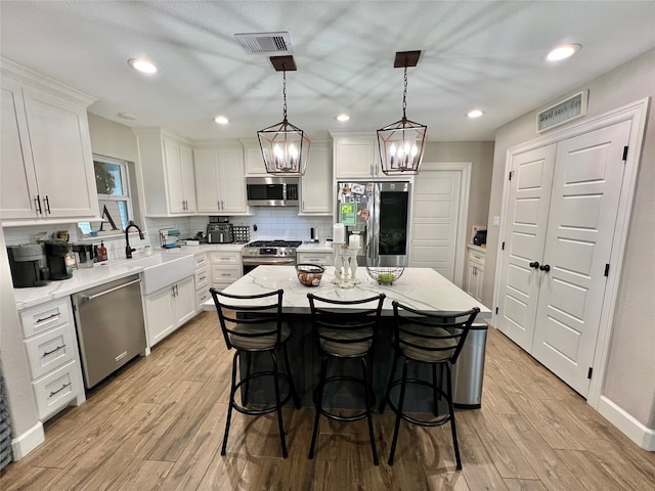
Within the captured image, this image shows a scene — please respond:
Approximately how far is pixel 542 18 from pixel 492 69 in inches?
21.1

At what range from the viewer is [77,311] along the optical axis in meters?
2.01

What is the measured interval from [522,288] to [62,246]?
4.20 metres

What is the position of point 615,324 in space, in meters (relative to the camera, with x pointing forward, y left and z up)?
(1.91, -2.01, -0.55)

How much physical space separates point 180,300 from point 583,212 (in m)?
4.05

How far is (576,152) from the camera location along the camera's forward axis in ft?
7.38

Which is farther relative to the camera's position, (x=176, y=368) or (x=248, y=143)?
(x=248, y=143)

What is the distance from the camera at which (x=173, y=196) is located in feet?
12.1

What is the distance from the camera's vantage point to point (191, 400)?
7.06 ft

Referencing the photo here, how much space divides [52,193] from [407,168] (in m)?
2.74

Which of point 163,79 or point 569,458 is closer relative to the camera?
point 569,458

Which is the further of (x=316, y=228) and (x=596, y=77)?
(x=316, y=228)

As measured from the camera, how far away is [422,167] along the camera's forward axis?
4133mm

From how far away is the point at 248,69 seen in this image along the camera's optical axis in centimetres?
195

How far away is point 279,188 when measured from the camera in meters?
4.08

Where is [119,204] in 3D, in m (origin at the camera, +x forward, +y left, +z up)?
(3.40, 2.59, 0.52)

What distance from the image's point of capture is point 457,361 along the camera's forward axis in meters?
1.95

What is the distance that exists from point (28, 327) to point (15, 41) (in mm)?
1725

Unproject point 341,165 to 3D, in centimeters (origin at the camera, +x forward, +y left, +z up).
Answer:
(377, -19, 111)

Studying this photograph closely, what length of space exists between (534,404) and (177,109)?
4110 millimetres

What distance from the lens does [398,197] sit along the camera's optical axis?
3.66 metres

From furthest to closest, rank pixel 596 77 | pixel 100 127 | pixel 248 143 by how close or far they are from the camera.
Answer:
pixel 248 143 → pixel 100 127 → pixel 596 77

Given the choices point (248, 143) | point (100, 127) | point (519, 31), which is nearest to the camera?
point (519, 31)
